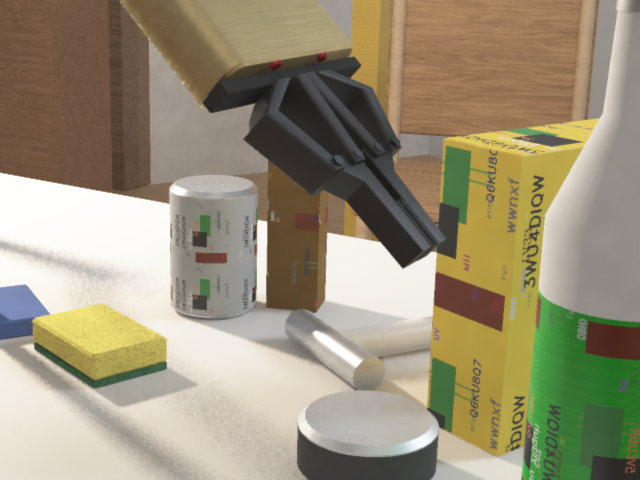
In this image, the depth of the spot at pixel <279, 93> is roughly 16.4 in.
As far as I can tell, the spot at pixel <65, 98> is 125.2 in from the camera.
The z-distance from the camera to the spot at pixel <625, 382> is 19.2 in.
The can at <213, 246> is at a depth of 34.4 in.
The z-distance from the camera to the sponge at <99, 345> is 30.1 in.
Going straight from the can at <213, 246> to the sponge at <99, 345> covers 5.8 in.
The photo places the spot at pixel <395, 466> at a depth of 23.9 in.
